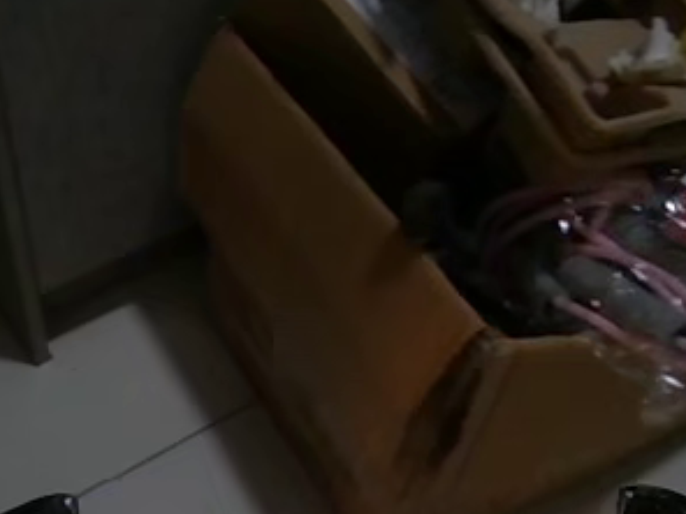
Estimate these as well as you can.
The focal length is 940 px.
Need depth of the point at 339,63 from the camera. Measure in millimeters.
About 712 mm from the camera.
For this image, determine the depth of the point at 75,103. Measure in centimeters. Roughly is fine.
It's about 77 cm away.
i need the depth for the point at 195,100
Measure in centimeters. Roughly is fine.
It's about 81 cm away.
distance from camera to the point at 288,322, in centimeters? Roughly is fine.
Approximately 77 cm.
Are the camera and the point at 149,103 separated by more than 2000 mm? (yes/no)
no
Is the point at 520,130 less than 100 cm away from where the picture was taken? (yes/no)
yes
